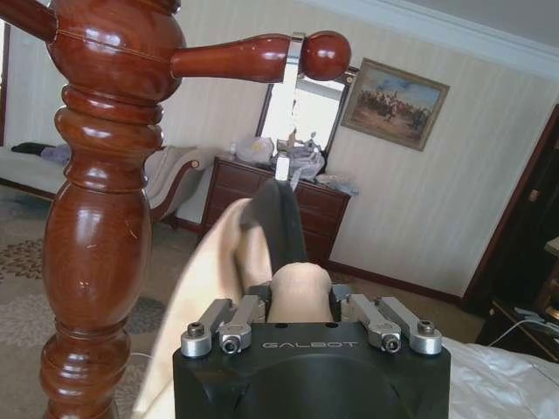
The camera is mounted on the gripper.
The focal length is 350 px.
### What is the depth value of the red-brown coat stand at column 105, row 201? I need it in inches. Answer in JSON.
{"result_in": 10}

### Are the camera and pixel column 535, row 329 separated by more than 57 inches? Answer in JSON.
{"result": true}

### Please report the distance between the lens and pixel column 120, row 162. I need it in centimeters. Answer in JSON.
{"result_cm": 25}

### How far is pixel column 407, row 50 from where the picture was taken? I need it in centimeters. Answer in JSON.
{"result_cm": 301}

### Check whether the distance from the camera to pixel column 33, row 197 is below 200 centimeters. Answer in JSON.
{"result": false}

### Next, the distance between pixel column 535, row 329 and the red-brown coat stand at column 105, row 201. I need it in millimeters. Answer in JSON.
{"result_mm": 2472}

